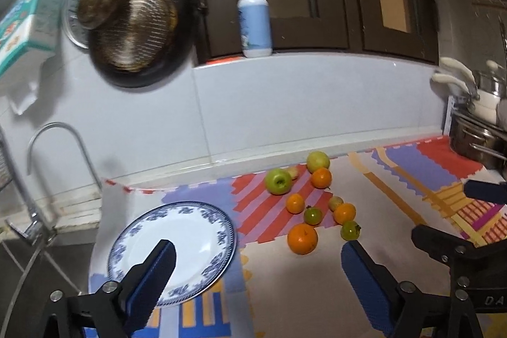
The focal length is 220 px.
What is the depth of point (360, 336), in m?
0.17
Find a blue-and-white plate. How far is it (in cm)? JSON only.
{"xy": [200, 231], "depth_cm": 33.8}
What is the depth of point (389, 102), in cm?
45.3
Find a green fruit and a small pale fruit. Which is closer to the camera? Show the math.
Green fruit: pixel (277, 179), depth ~ 38.7 cm
Small pale fruit: pixel (317, 159), depth ~ 42.9 cm
Depths: 38.7 < 42.9
Closer: green fruit
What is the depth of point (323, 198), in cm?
38.2
